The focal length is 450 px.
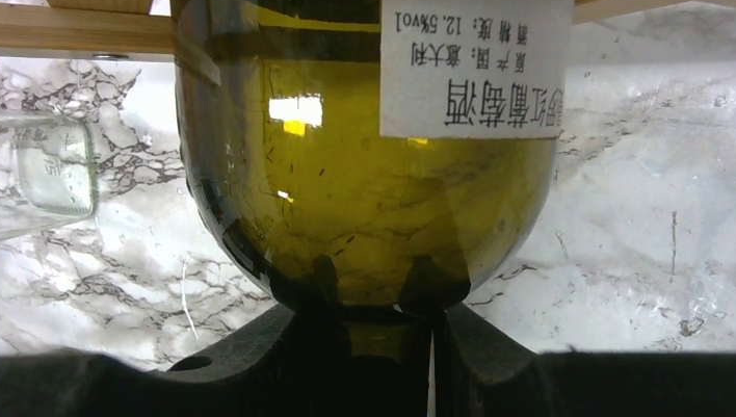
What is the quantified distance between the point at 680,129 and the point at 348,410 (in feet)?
0.464

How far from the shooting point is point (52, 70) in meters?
0.235

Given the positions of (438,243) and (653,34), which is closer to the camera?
(438,243)

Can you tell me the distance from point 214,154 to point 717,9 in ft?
0.524

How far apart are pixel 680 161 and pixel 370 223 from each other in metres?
0.130

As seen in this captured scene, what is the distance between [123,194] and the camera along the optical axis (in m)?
0.237

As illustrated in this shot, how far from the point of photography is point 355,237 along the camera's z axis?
0.084 meters

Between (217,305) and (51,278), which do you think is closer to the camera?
(217,305)

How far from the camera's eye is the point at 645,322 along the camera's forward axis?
16.5 centimetres

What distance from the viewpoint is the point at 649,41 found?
147mm

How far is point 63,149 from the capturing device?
241 mm

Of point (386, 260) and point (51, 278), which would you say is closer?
point (386, 260)

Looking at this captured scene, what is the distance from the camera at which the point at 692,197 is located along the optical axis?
15.1 centimetres

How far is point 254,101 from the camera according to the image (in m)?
0.080

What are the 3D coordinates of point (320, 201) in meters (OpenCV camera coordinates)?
(-0.008, -0.001, 0.082)

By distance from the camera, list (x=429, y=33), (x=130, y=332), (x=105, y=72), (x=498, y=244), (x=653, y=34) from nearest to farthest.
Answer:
(x=429, y=33) → (x=498, y=244) → (x=653, y=34) → (x=105, y=72) → (x=130, y=332)

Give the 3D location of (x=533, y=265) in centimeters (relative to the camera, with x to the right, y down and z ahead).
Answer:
(6.6, 2.3, 17.4)

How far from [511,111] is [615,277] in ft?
0.386

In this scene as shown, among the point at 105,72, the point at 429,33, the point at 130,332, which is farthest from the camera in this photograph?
the point at 130,332

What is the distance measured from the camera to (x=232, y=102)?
0.270ft

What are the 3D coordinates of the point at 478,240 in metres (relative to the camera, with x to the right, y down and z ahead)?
(0.022, 0.006, 0.088)

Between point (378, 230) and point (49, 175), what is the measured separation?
0.788ft

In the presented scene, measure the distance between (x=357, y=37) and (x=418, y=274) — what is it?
0.147 feet
